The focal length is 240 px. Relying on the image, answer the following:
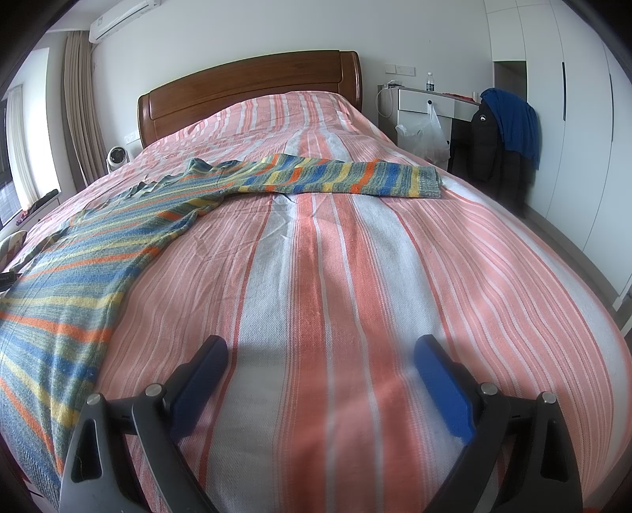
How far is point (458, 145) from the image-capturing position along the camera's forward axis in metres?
1.36

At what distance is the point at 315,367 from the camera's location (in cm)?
10.0

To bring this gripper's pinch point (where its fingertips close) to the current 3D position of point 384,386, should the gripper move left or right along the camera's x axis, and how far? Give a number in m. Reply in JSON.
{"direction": "right", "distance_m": 0.027}

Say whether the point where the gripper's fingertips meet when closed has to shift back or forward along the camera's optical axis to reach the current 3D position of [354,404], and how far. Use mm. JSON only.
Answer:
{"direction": "back", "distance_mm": 43}

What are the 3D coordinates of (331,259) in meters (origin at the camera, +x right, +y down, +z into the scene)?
(0.009, -0.007, 0.158)

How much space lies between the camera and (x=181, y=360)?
101mm

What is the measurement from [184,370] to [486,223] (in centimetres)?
22.3

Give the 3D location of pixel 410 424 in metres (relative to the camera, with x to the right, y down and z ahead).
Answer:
(0.036, 0.059, 0.076)

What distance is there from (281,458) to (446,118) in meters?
1.80

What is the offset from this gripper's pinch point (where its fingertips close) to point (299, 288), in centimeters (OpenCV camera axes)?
(-1.2, -2.7, 1.0)

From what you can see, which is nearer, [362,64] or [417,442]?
[417,442]

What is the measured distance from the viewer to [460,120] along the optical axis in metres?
1.23

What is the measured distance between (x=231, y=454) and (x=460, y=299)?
135 mm

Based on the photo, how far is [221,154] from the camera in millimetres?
529

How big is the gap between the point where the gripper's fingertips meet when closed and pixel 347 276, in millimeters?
40

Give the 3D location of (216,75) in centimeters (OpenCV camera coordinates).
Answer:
(-76.0, -145.7, 128.3)

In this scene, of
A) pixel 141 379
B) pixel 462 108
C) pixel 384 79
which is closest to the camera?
pixel 141 379

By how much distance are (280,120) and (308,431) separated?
4.565ft

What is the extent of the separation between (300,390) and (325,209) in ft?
0.52

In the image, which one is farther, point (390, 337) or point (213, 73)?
point (213, 73)

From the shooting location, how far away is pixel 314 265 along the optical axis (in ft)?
0.51

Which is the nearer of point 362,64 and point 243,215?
point 243,215

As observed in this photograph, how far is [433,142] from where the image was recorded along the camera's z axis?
50.77 inches

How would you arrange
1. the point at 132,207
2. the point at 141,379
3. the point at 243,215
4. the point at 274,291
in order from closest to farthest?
the point at 141,379
the point at 274,291
the point at 243,215
the point at 132,207

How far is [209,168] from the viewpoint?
16.20 inches

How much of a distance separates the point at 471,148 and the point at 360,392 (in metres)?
1.83

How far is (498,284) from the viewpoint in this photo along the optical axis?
12.2 cm
